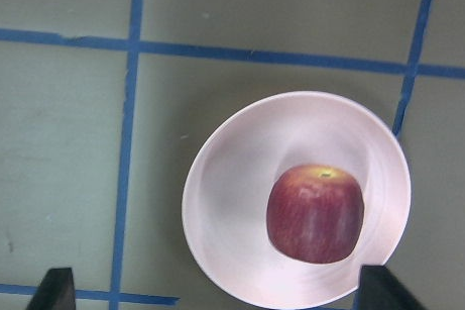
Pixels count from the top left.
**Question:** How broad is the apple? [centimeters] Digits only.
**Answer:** 7.5

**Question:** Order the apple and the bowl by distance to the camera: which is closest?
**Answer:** apple

